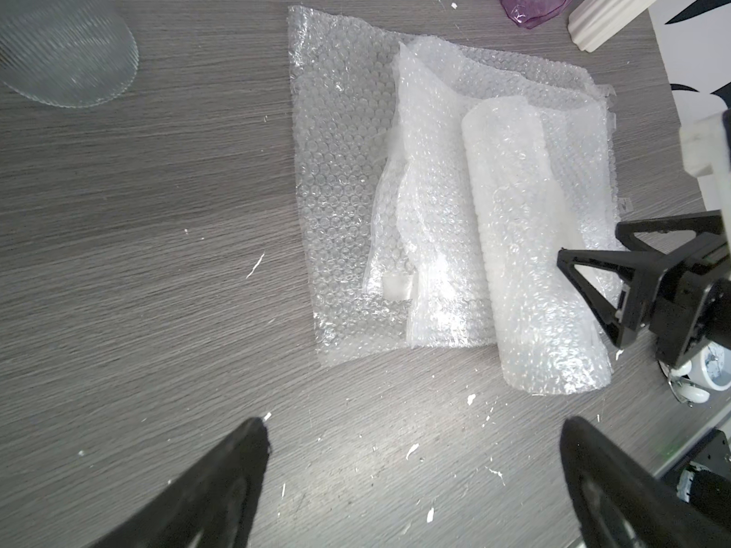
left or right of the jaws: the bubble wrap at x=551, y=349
right
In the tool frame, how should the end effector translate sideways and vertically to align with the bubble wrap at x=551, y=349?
right by 12.8 cm, then down by 10.1 cm
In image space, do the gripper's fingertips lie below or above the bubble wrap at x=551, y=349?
below
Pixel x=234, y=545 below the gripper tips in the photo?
yes
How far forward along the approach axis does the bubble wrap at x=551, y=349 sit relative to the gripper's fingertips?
15.1 cm
